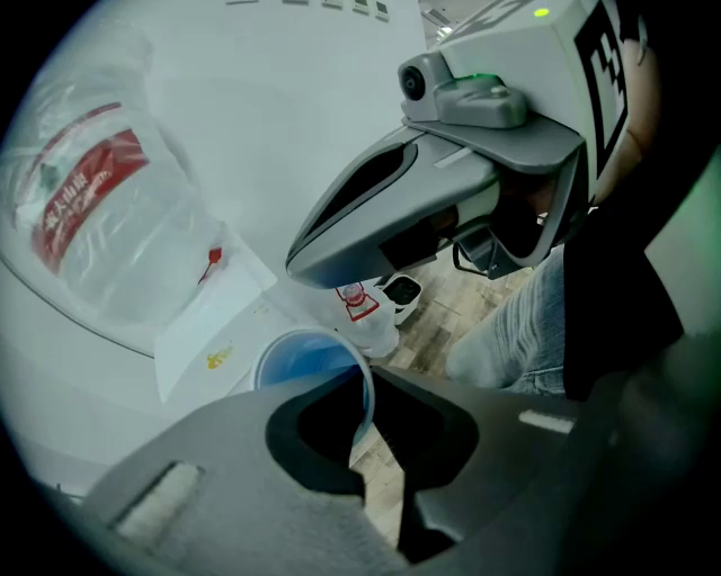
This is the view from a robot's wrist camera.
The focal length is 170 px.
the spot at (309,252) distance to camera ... 90 mm
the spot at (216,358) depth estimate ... 195 mm
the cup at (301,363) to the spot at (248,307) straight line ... 159 mm
